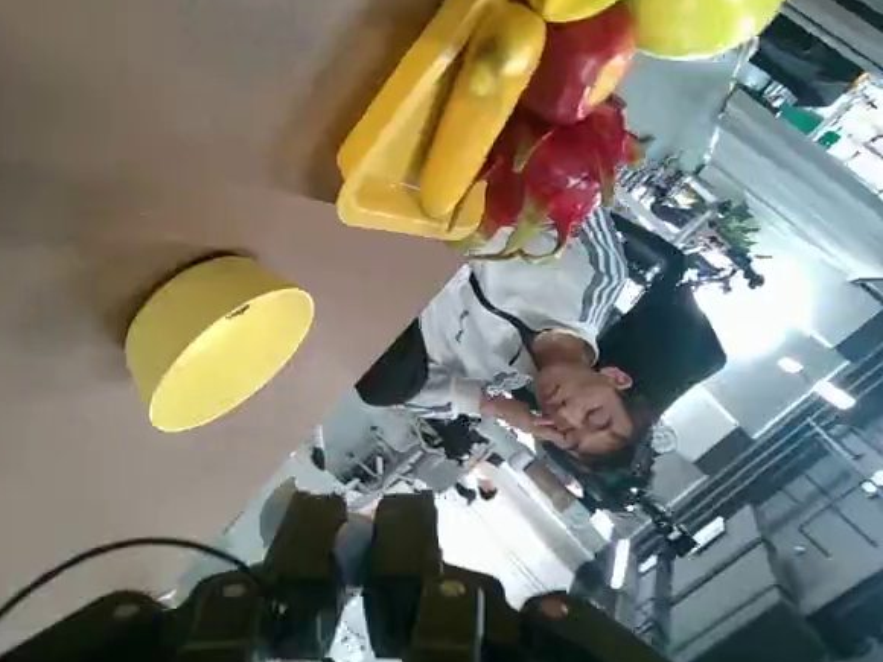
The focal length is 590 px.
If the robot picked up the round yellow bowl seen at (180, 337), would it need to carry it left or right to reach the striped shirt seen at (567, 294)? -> right
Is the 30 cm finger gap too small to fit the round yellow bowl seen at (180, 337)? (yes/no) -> no
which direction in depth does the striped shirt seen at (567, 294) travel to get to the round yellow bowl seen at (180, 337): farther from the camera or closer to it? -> closer
